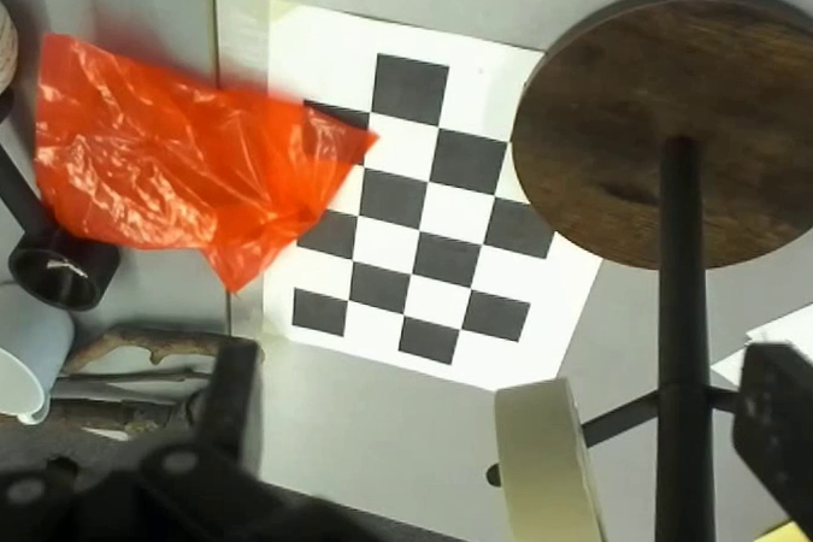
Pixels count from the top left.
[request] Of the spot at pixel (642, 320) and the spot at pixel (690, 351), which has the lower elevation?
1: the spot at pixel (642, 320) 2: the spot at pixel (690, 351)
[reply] 1
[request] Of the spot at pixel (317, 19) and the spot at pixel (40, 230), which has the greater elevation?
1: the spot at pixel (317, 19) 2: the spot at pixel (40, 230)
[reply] 2
